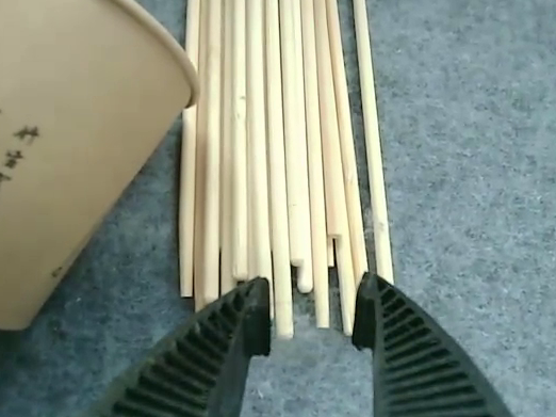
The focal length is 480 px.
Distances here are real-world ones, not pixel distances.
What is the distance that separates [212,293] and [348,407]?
62 millimetres

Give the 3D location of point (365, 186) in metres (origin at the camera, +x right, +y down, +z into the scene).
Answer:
(0.036, -0.009, 0.194)

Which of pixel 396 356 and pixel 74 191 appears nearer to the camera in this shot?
pixel 396 356

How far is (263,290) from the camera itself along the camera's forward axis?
126 millimetres

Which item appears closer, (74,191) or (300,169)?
(74,191)

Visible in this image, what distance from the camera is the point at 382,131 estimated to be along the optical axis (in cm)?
20.3

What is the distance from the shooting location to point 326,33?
210 mm

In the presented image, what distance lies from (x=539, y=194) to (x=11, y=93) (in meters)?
0.20

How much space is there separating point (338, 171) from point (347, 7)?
8.6 centimetres

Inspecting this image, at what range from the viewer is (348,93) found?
0.21 m

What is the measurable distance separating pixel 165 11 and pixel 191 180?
0.08m

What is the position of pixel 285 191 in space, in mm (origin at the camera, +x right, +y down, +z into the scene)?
(3, -7, 185)

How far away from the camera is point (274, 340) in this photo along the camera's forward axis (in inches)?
6.82

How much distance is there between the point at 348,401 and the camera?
169 millimetres

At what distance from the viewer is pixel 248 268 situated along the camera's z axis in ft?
0.56

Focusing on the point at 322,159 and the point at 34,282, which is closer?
the point at 34,282

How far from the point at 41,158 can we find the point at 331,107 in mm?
113

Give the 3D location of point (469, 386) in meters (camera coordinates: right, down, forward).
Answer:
(0.037, 0.034, 0.091)

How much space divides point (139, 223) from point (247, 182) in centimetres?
4.3

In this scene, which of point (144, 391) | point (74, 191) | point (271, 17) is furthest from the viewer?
point (271, 17)

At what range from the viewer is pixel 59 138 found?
0.13 meters

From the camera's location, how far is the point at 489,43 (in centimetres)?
22.7

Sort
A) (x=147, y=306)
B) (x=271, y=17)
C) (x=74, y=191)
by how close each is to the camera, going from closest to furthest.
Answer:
(x=74, y=191) → (x=147, y=306) → (x=271, y=17)
